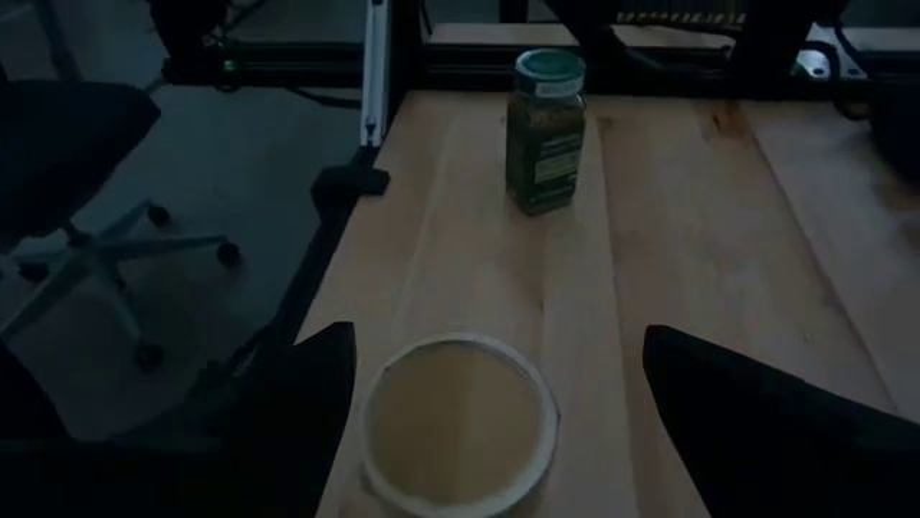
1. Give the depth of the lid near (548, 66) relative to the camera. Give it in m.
about 0.291 meters
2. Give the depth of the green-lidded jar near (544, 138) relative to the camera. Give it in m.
about 0.306 meters
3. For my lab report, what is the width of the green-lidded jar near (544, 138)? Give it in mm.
about 51 millimeters
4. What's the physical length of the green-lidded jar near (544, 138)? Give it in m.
about 0.112 meters
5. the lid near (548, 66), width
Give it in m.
about 0.041 meters
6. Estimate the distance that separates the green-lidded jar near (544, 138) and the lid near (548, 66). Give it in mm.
about 44 millimeters
